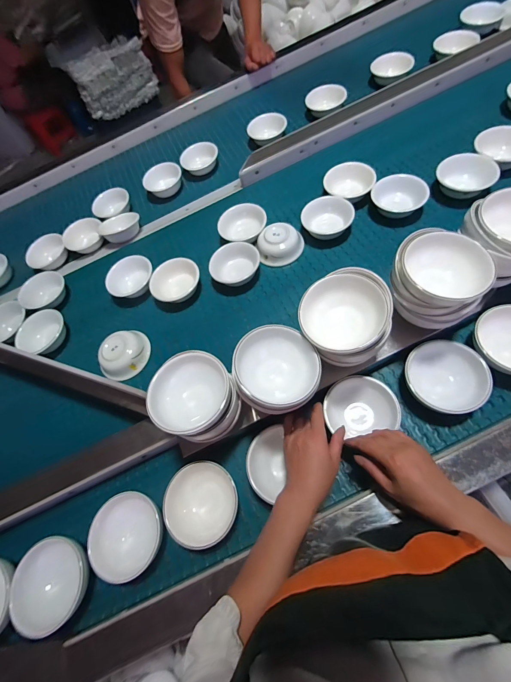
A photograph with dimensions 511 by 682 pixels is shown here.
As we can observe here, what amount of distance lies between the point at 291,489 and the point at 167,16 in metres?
1.34

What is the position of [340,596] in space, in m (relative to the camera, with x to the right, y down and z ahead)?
(0.067, 0.202, 0.238)

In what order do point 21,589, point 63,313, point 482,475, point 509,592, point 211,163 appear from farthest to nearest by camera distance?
point 211,163 > point 63,313 > point 21,589 > point 482,475 > point 509,592

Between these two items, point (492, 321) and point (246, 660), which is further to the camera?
point (492, 321)

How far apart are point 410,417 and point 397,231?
403 mm

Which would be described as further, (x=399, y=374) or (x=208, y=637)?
(x=399, y=374)

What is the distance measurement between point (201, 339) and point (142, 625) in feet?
1.56

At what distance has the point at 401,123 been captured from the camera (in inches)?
31.05

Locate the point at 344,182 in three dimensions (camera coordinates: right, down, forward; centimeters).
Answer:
(20.5, -36.6, 69.5)

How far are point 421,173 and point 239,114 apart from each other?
2.042ft

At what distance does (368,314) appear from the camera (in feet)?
1.38

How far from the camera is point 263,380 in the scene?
42.1 centimetres

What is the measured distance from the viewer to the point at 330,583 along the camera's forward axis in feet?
0.83

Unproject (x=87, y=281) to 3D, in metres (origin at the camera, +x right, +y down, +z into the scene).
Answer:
(-0.410, -0.146, 0.737)

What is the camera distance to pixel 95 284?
0.73m

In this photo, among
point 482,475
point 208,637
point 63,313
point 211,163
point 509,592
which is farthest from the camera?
point 211,163

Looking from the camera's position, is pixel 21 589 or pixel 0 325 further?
pixel 0 325

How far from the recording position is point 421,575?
24.2 cm

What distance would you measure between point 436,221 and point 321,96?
525 millimetres

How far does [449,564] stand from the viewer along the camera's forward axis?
24.4cm

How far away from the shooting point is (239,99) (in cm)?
102.9

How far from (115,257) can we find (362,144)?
0.70 metres

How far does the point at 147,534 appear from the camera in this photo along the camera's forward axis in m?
0.50
